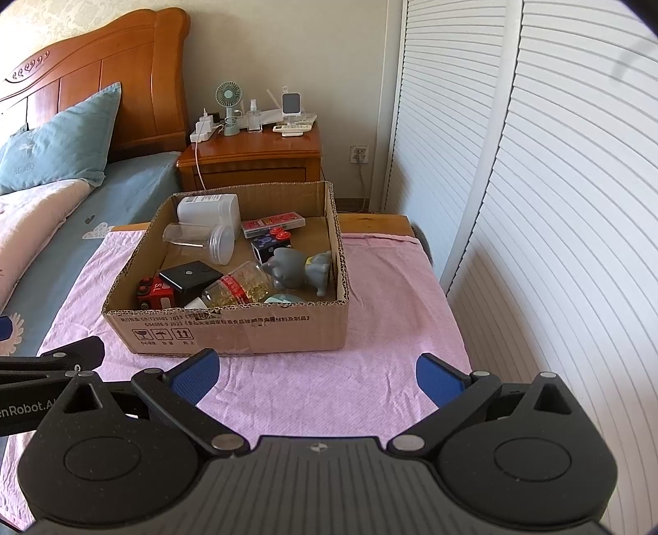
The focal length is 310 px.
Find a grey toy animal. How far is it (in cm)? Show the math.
Pixel: (288, 266)
Opposite edges: (262, 264), (328, 274)
Size in the image = √((328 - 262)² + (274 - 264)²) = 67 px
True size ≈ 7.1 cm
Depth = focal length · true size / size in the image = 310 · 7.1 / 67 = 32.9 cm
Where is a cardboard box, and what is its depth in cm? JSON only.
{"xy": [313, 326], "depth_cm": 28.1}
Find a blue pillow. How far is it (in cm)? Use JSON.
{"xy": [78, 153], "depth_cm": 72.4}
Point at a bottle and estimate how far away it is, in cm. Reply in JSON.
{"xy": [247, 284], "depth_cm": 31.0}
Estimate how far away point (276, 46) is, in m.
0.927
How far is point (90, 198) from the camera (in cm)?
75.3
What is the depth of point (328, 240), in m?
0.429
